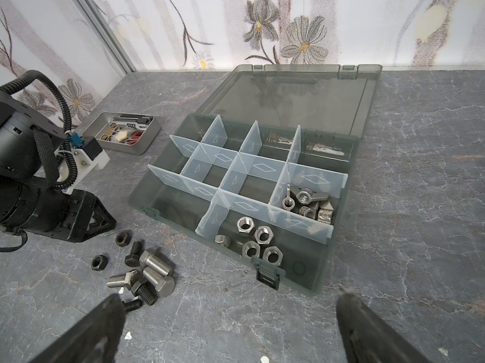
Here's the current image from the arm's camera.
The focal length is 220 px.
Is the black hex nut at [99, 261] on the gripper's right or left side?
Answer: I'd say left.
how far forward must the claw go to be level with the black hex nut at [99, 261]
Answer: About 7.9 in, forward only.
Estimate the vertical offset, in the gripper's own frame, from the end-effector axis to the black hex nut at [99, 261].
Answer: It's 6.9 in down.
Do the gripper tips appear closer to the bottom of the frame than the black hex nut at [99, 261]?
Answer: Yes.
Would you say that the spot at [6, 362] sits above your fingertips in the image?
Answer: No.
